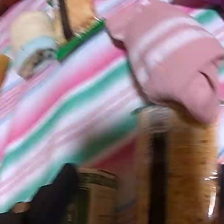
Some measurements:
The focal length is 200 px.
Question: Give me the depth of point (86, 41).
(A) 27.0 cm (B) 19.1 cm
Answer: B

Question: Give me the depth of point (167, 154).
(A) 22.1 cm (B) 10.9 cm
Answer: B

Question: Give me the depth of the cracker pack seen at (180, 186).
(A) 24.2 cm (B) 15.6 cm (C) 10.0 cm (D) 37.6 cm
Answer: C

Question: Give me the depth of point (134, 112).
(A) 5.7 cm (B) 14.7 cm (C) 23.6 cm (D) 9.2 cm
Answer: B

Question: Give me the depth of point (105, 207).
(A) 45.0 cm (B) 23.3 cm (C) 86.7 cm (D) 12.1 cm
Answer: D

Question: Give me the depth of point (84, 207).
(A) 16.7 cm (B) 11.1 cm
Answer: B

